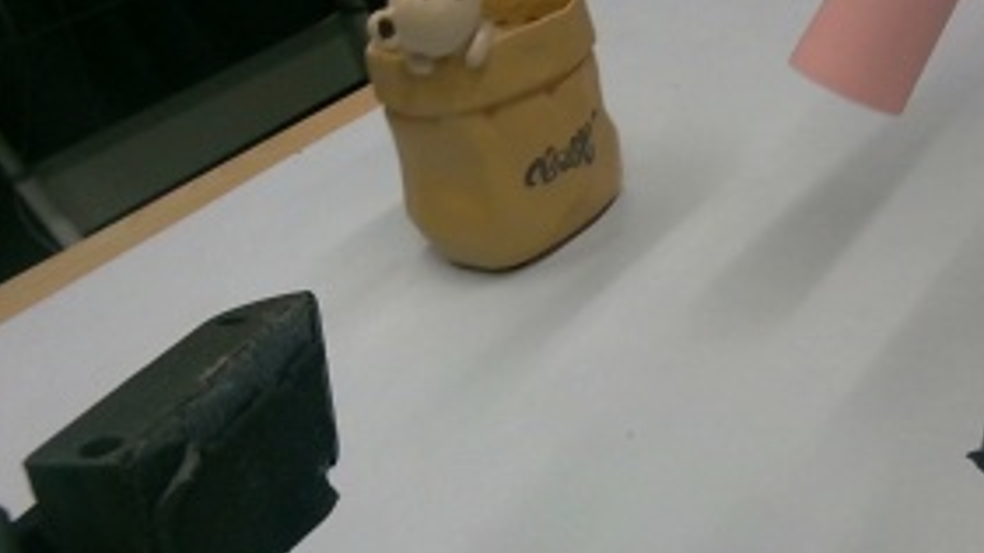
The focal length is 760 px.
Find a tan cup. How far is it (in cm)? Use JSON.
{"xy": [499, 127], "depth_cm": 24.4}
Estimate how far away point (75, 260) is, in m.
0.411
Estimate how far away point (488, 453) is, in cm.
21.2
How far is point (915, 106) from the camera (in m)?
0.308
